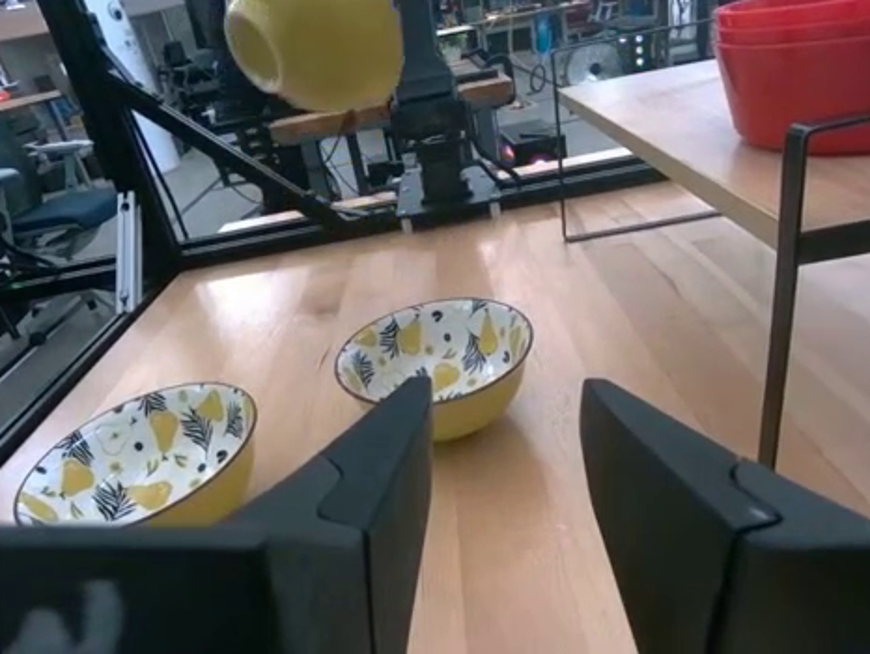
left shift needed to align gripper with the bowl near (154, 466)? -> Yes.
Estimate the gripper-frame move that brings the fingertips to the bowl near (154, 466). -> 18.9 centimeters to the left, 15.8 centimeters down, 21.9 centimeters forward.
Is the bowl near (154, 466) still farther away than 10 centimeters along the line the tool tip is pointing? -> Yes.
